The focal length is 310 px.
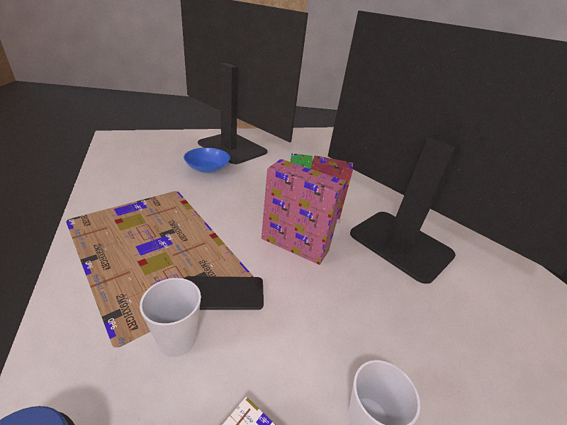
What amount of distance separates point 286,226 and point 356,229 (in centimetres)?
21.5

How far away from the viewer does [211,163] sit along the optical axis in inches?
39.26

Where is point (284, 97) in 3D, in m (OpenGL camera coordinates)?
(0.003, 0.325, -0.862)

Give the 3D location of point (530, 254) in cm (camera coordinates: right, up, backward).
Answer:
(45.5, -7.8, -56.3)

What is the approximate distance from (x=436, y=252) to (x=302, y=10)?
1724 millimetres

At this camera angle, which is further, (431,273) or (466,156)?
(431,273)

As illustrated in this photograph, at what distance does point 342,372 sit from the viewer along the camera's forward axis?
0.487 metres

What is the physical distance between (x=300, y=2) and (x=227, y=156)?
1372mm

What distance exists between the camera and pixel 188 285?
475 millimetres

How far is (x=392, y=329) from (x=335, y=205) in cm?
25.2

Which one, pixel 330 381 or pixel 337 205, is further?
pixel 337 205

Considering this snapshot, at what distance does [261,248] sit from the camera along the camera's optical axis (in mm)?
701

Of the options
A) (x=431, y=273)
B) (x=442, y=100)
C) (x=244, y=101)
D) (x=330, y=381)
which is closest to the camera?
(x=330, y=381)

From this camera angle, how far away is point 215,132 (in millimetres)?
1215

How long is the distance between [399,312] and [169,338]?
419 mm

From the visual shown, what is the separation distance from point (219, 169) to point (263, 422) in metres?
0.711

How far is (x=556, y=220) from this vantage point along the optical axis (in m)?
0.518

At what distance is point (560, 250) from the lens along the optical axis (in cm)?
52.7

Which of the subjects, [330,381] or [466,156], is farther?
[466,156]

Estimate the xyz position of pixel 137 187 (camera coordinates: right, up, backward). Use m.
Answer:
(-0.403, 0.070, -0.846)

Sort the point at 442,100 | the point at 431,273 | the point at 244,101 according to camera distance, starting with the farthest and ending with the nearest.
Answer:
the point at 244,101 → the point at 431,273 → the point at 442,100

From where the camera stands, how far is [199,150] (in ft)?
3.287

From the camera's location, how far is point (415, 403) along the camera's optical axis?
385mm
